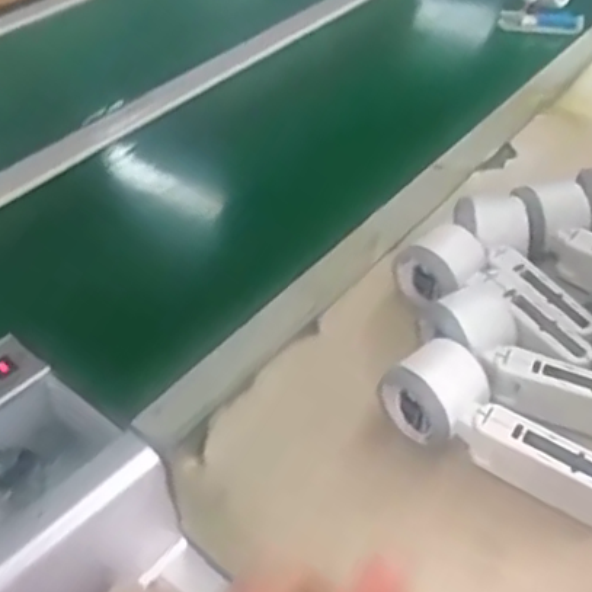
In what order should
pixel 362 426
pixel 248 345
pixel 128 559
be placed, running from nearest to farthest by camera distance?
pixel 128 559 < pixel 362 426 < pixel 248 345

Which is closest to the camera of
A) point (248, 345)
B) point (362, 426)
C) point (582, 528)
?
point (582, 528)

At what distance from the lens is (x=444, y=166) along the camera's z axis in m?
0.787

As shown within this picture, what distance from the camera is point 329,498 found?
1.707ft

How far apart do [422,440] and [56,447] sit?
0.733 feet

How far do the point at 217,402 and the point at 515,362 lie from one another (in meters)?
0.202

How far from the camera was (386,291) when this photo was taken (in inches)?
25.06

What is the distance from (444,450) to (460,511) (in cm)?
4.0

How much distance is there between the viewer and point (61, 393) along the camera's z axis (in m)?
0.415

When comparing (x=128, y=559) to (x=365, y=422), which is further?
(x=365, y=422)

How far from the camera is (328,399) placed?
575 mm

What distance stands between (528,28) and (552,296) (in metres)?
0.545

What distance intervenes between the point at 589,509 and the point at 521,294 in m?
0.157

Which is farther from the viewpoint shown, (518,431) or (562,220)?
(562,220)

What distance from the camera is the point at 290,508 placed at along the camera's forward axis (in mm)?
518

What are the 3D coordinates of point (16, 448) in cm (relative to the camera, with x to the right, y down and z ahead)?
(-13.9, 7.6, 43.2)

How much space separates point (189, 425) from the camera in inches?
22.10

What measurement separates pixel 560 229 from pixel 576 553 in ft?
0.854

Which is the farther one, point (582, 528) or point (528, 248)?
point (528, 248)

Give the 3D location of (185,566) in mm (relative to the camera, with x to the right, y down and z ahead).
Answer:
(-51, 127, 404)

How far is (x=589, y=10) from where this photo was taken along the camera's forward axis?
113.1 cm

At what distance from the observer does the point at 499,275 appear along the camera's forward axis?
0.598 meters

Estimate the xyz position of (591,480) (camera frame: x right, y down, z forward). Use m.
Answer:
(0.168, 0.105, 0.467)
